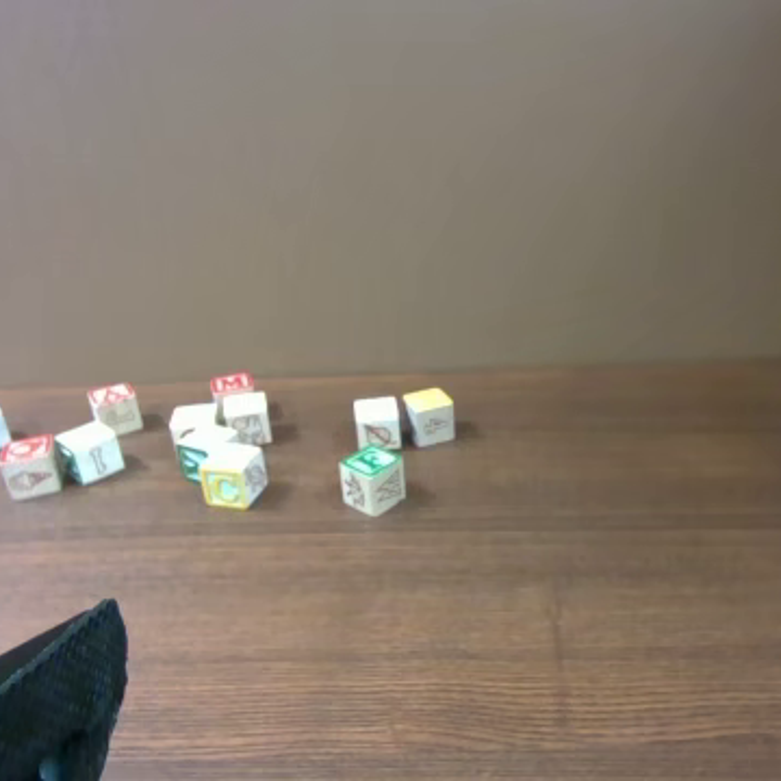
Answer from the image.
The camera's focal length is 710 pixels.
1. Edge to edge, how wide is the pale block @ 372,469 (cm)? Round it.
I'd estimate 4 cm.
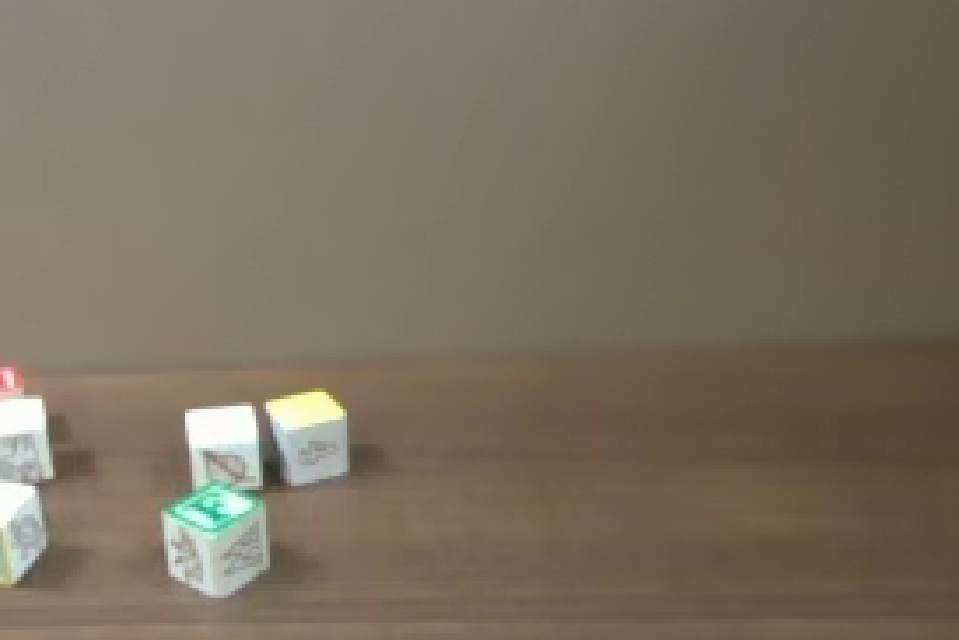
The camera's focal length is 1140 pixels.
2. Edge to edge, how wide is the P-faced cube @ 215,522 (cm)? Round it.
I'd estimate 4 cm.
